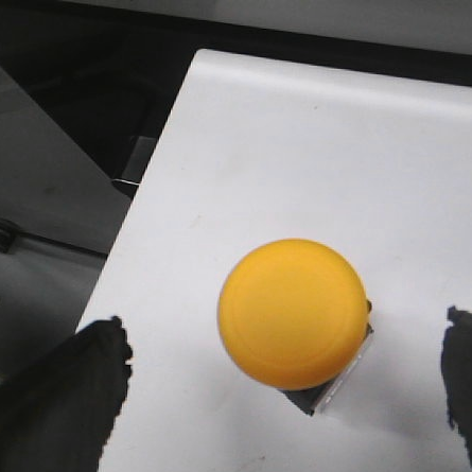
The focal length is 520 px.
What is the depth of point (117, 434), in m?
0.197
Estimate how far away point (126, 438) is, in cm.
19.6
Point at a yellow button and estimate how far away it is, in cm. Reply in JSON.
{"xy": [294, 308], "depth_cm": 12.9}
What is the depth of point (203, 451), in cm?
19.0
